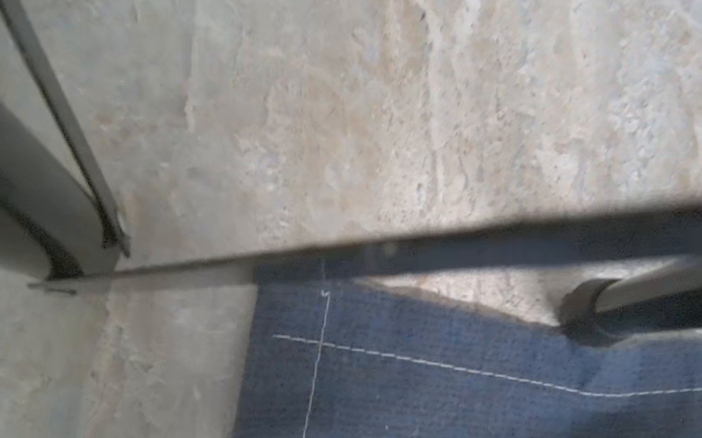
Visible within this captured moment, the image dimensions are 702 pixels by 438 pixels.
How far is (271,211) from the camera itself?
129 millimetres

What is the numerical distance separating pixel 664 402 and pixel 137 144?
0.173 meters

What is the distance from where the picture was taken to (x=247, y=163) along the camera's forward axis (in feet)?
0.426

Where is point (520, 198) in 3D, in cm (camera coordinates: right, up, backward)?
(5.1, 0.5, -15.0)

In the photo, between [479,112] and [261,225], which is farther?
[479,112]

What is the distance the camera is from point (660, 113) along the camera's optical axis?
6.65 inches

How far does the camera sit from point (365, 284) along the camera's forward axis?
13.3 cm

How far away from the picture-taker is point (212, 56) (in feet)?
0.435

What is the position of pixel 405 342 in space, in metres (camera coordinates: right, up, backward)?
(0.015, -0.033, -0.133)

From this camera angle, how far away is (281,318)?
0.125m

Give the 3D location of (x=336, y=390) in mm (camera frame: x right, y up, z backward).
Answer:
(-4, -44, -125)

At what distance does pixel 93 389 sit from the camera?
110 millimetres

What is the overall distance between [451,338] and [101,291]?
0.092 meters

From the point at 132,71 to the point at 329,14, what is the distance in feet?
0.177

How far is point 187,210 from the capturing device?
4.88 inches

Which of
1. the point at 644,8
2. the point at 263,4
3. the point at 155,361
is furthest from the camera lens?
the point at 644,8

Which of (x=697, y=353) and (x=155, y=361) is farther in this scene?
(x=697, y=353)

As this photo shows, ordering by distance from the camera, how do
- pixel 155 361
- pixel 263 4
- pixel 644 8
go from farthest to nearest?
pixel 644 8 > pixel 263 4 > pixel 155 361

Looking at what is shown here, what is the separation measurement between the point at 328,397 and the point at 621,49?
140mm

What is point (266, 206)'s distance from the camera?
0.424 feet

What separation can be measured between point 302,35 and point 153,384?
94 mm

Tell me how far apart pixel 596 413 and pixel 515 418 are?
0.028 meters

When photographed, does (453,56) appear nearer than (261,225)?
No
